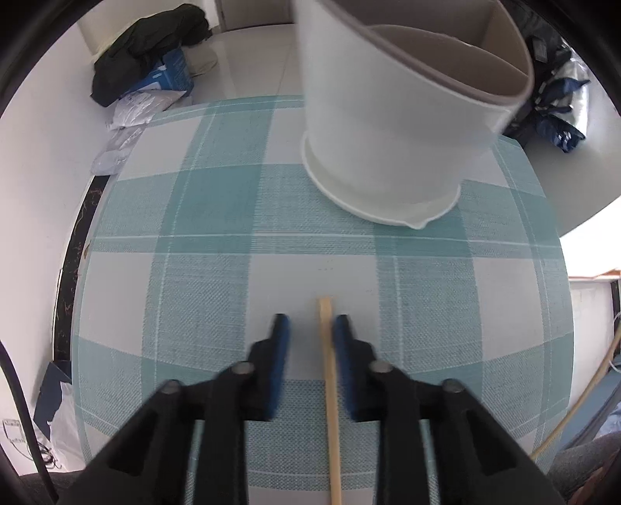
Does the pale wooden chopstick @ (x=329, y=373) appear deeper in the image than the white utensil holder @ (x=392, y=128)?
yes
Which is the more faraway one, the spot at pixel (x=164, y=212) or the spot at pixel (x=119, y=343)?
the spot at pixel (x=164, y=212)
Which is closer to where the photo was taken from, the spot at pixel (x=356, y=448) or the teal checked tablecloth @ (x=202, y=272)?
the spot at pixel (x=356, y=448)
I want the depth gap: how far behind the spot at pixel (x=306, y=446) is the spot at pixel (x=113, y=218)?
around 4.4 centimetres
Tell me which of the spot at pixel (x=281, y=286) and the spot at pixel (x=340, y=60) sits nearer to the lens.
the spot at pixel (x=340, y=60)
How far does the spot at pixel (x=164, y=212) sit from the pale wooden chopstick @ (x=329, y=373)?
around 15.6 centimetres
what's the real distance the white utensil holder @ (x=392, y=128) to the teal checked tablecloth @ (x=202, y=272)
around 12.8 centimetres
